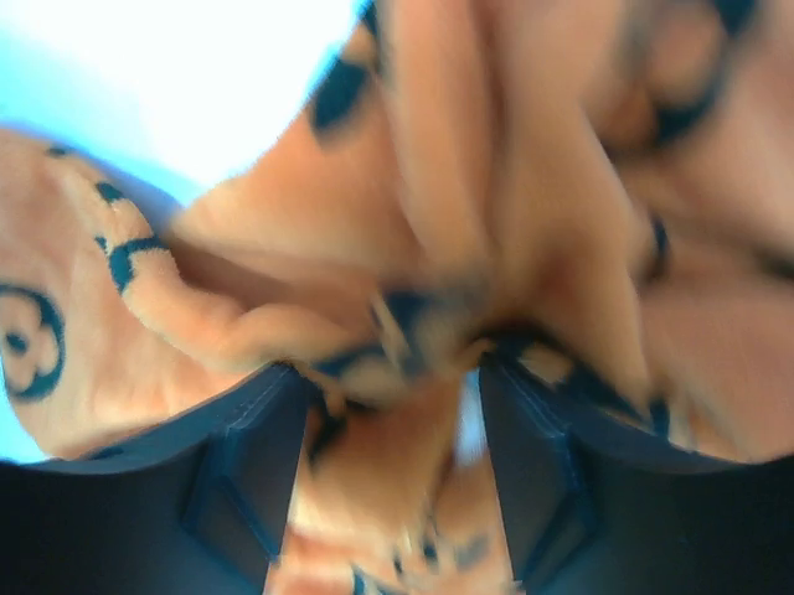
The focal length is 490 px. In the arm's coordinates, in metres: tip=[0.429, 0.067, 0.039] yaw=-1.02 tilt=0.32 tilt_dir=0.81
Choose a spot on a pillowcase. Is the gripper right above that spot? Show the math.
Pillowcase: at (410, 248)
Where the gripper would land: (385, 363)
Error right in the picture ~ 0.006 m
Error up in the picture ~ 0.037 m
Picture right, in the arm's axes = (cos(yaw), sin(yaw)) = (cos(-1.02), sin(-1.02)) = (0.523, -0.852)
Picture up, in the arm's axes = (-sin(yaw), cos(yaw)) = (0.852, 0.523)
Move = error right * picture right + error up * picture up = 0.006 * (0.523, -0.852) + 0.037 * (0.852, 0.523) = (0.035, 0.014) m
Goal = tip + move = (0.429, 0.067) + (0.035, 0.014) = (0.464, 0.081) m
Length of the move = sqrt(0.035**2 + 0.014**2) = 0.038 m
Lined up (within 0.02 m)? 0.038 >= 0.02, so no
